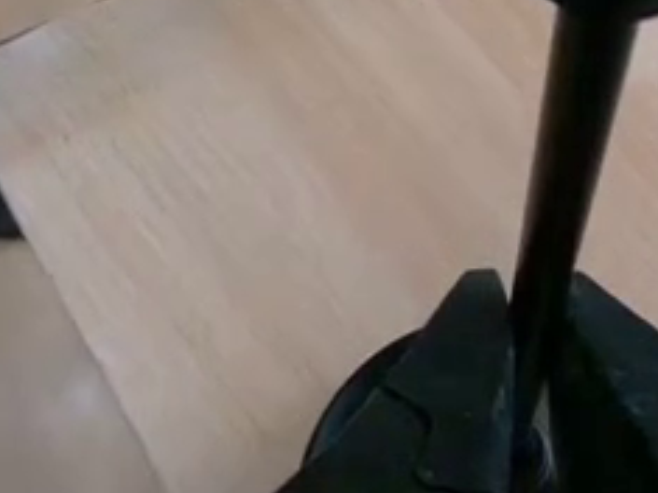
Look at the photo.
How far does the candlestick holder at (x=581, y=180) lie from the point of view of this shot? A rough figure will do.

Estimated at 8 cm.

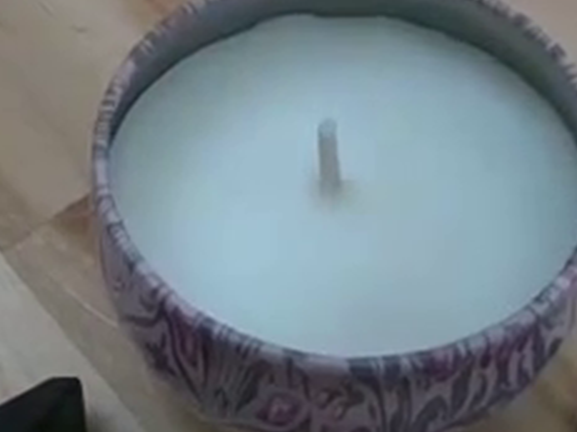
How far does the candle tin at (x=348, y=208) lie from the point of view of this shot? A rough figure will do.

Estimated at 9 cm.

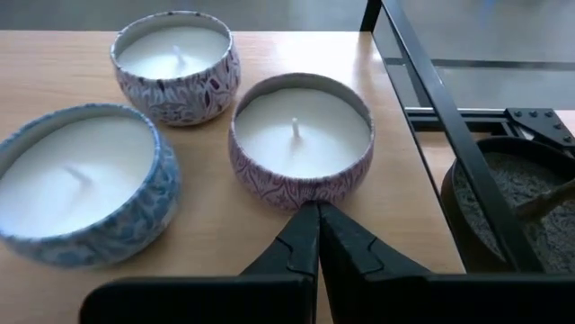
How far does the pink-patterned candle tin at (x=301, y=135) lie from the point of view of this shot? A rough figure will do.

Estimated at 12 cm.

